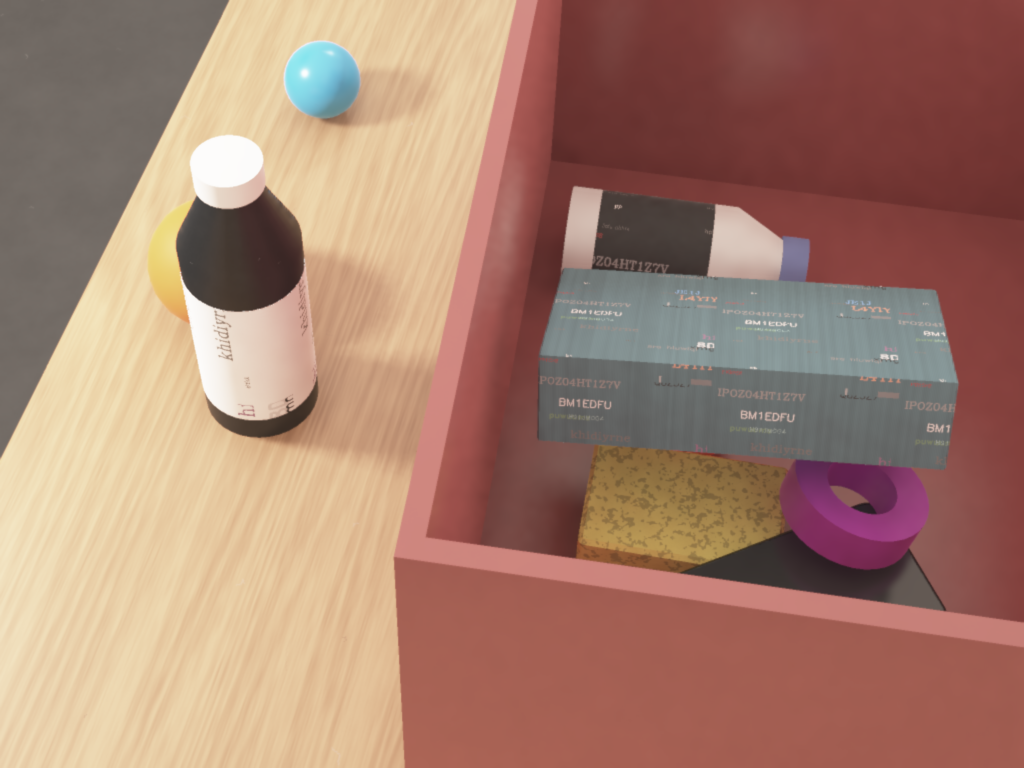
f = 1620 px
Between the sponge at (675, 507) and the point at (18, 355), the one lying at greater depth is the point at (18, 355).
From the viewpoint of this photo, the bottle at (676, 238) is 0.81 m away.
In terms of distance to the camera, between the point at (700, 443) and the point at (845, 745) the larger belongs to the point at (700, 443).
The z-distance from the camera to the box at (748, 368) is 0.65 m.
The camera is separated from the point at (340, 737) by 0.70 m.
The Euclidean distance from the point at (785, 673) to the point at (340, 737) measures 0.25 m.
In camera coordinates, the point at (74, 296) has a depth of 1.65 m.
